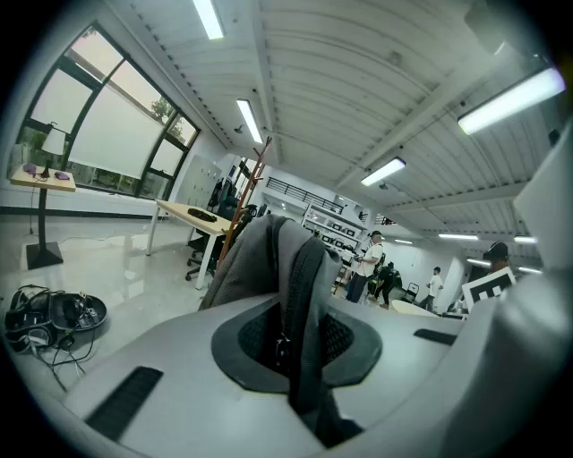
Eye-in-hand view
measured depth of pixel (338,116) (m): 1.5
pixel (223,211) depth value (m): 2.3
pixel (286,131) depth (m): 2.4
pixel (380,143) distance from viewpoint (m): 1.6
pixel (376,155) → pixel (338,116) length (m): 0.8
